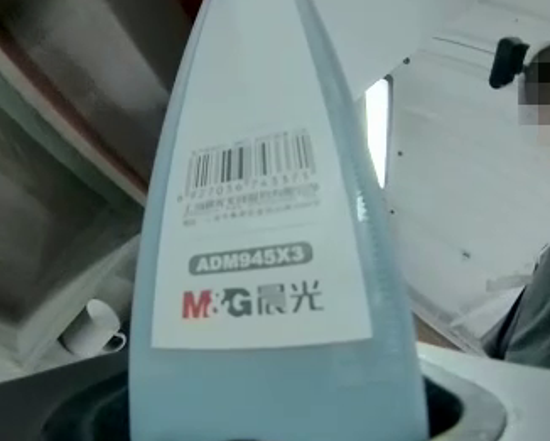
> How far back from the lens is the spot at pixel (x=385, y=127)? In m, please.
1.858 meters
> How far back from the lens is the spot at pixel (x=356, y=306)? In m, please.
0.057 meters
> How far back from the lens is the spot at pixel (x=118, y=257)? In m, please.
0.311 meters
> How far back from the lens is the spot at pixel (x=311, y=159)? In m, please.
0.073 meters
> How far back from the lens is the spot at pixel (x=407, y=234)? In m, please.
3.653 meters
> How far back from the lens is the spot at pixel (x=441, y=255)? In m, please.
3.302 meters
